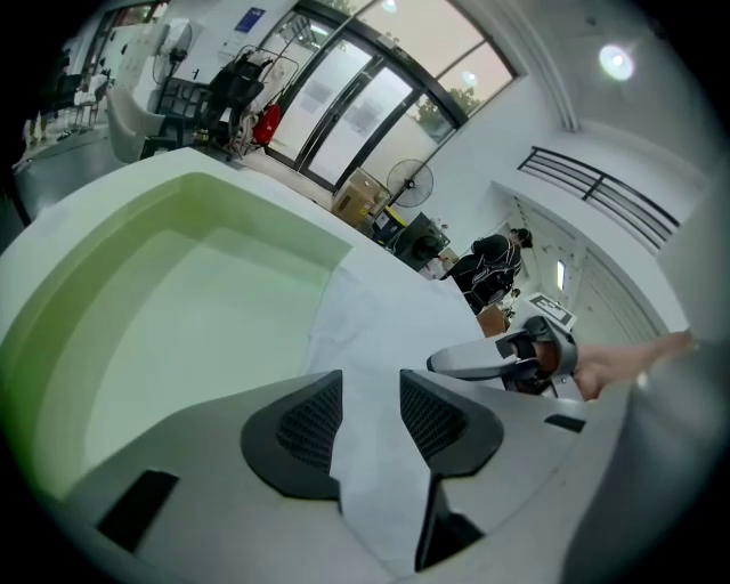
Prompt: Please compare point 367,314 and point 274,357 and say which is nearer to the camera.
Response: Point 274,357

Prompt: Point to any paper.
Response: 388,332

